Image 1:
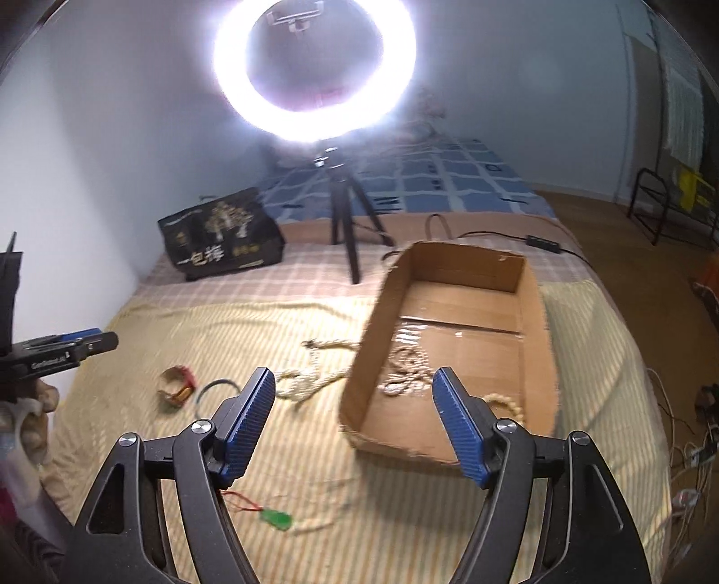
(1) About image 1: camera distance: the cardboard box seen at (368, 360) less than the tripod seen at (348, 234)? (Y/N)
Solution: Y
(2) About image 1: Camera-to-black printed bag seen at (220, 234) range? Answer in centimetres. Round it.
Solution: 45 centimeters
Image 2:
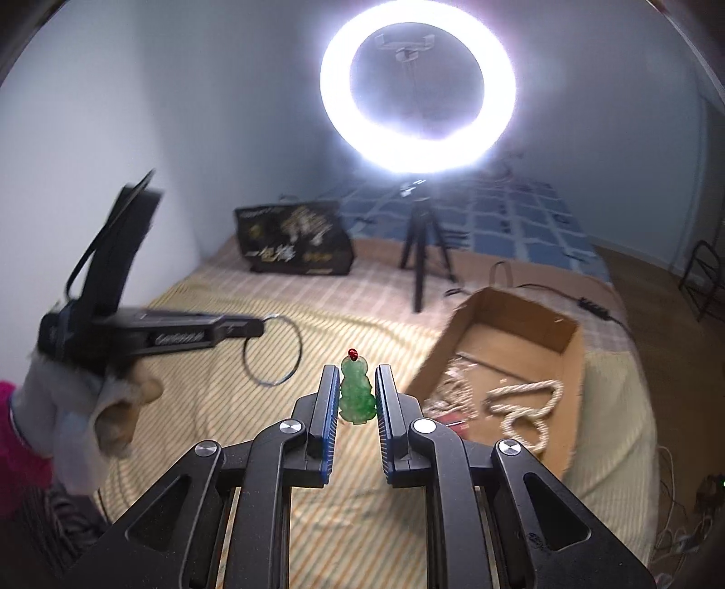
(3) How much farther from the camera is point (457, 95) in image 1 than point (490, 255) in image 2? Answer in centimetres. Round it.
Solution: 54 centimeters
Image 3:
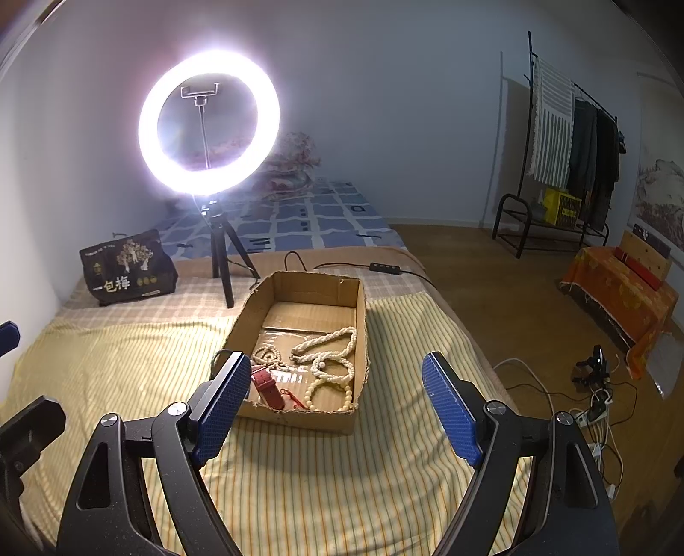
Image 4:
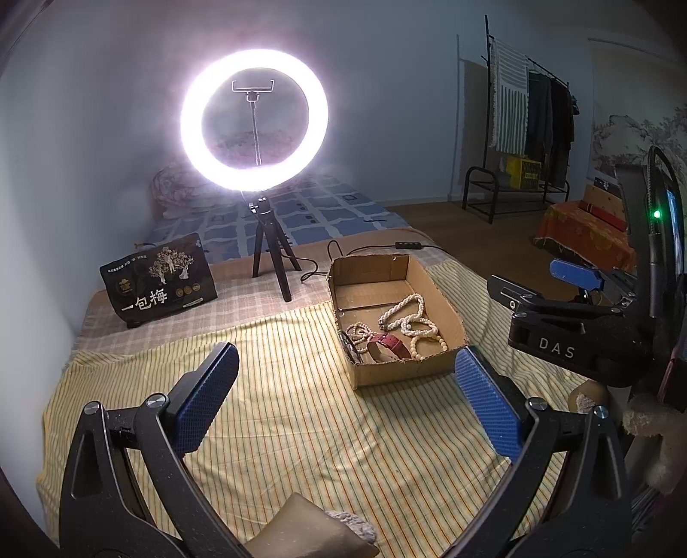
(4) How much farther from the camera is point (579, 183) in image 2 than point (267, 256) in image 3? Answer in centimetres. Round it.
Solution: 44 centimeters
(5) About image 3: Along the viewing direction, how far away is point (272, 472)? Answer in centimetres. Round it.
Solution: 23 centimeters
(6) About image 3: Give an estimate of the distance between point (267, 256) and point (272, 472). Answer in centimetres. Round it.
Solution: 51 centimeters
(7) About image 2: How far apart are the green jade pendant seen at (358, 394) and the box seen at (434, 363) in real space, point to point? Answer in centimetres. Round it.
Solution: 19 centimeters
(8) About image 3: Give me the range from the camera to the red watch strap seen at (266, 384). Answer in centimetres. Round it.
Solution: 26 centimeters
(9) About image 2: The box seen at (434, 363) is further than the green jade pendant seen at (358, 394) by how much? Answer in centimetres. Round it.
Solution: 17 centimeters
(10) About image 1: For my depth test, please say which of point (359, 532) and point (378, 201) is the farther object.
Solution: point (378, 201)
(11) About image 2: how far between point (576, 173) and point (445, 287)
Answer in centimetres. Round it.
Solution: 140 centimeters
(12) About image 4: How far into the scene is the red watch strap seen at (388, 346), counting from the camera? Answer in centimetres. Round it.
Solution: 32 centimeters
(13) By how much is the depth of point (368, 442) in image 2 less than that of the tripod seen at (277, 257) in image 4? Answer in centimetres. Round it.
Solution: 24 centimeters
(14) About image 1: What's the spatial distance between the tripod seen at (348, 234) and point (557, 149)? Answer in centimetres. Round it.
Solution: 165 centimeters
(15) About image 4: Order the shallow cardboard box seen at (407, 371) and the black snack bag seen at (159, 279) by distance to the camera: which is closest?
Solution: the shallow cardboard box
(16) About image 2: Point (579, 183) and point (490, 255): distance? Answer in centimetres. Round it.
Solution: 121 centimeters
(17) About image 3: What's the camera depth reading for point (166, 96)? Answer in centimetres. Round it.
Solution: 28 centimeters
